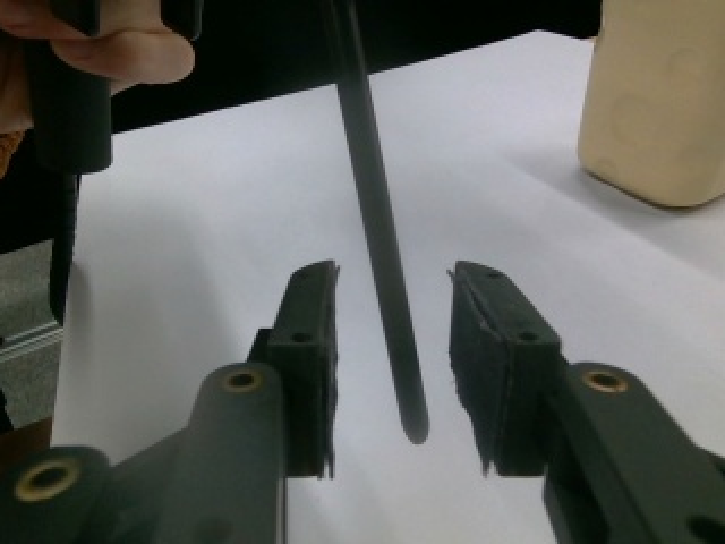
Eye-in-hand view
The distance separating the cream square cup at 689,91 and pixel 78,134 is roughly 259 mm.
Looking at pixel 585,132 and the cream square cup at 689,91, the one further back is pixel 585,132.
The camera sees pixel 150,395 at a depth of 211 mm.
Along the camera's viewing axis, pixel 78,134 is 162 mm out.
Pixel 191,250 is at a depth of 293 mm.
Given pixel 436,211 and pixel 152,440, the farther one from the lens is pixel 436,211.
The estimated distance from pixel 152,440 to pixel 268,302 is 84 mm.
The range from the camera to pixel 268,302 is 249 mm.
